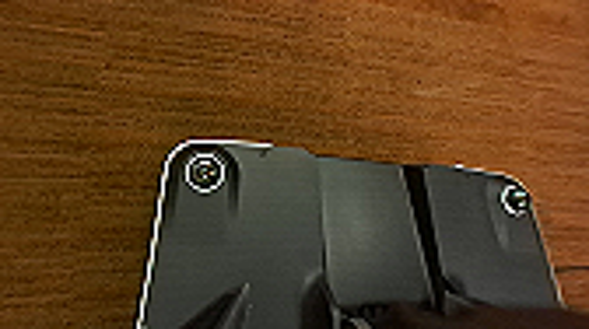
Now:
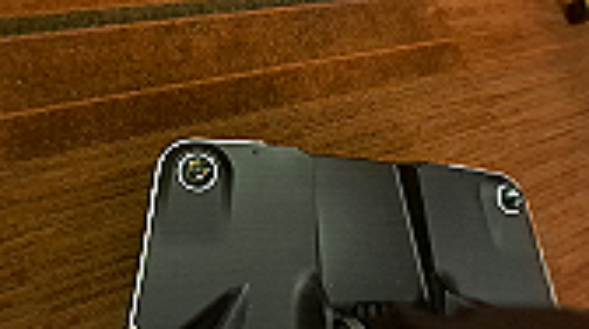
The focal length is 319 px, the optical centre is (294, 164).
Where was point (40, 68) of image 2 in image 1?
[136, 17]
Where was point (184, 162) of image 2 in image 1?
moved
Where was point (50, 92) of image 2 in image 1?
[138, 39]
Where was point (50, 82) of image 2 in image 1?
[141, 31]
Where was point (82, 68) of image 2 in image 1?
[170, 27]
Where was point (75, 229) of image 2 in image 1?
[119, 161]
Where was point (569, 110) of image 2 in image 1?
out of view
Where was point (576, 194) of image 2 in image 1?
out of view
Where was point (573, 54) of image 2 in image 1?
out of view
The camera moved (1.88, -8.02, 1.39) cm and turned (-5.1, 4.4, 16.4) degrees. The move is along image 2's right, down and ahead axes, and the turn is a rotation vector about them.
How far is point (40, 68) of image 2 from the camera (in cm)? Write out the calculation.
Same point in image 1: (136, 17)
Lens distortion: small
With the camera's turn undone = (136, 17) rotated by (5.1, -4.4, -16.4) degrees = (54, 33)
Shift in y = 33 - 68 = -35 px
Pixels from centre = 33 - 164 = -131 px
Depth = (focal length * move down - pixels from centre * move ahead) / shift = (319 * (-8.02) - (-131) * 1.39) / (-35) = (-2558.38 - (-182.09)) / (-35) = -2376.29 / (-35) = 67.9 cm
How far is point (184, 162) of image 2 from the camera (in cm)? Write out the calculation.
Same point in image 1: it moved, so can't triangulate
Depth by eye ≈ 43.9 cm
